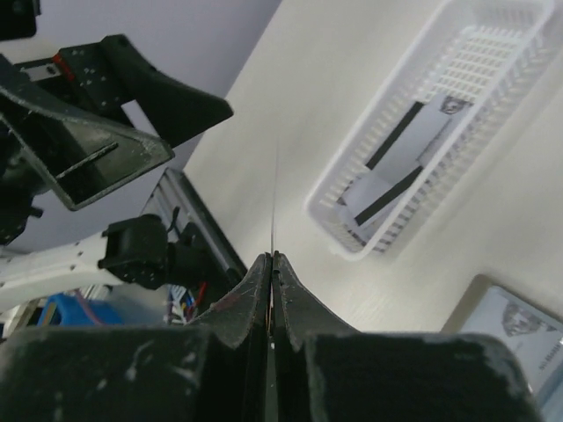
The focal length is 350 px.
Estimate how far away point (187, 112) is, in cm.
27.4
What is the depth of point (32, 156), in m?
0.21
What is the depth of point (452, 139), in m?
0.29
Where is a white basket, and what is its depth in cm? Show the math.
Pixel: (481, 52)
Edges: (385, 82), (479, 152)
Apparent size = sqrt((479 - 385)^2 + (152 - 82)^2) = 117 px
Real size ≈ 11.9 cm
Distance from the camera = focal length * real size / apparent size = 350 * 11.9 / 117 = 35.6 cm
